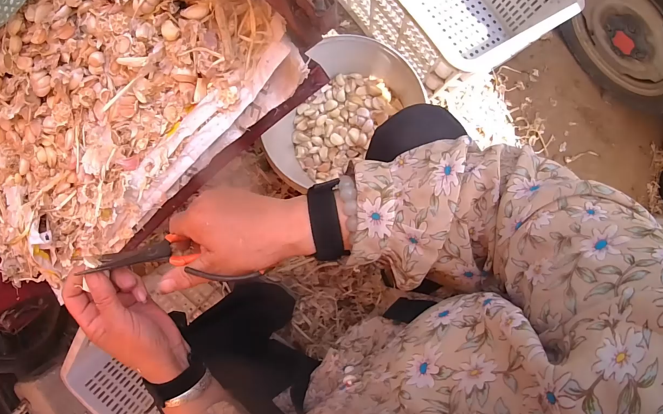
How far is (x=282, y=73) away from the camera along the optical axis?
321mm

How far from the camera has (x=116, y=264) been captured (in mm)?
228

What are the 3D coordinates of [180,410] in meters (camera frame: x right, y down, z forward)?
(-0.133, 0.187, 0.239)

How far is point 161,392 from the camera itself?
232mm

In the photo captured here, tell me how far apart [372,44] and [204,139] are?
1.080 ft

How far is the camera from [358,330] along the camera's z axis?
1.149ft

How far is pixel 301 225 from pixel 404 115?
0.525ft

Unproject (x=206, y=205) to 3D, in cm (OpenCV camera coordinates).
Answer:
(-10.1, -0.1, 25.7)

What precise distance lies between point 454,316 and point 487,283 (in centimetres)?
6.0

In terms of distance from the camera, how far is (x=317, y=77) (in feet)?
1.164

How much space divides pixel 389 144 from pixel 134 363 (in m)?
0.310

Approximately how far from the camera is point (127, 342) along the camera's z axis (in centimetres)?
21.3

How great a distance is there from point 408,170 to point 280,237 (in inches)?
4.36

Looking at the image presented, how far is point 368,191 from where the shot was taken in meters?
0.242

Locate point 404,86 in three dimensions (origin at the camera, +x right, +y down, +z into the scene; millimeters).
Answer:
(129, -208, 546)

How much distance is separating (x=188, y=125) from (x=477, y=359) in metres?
0.338

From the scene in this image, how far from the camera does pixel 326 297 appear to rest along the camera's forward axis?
2.387ft

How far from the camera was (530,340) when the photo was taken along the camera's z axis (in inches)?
4.79
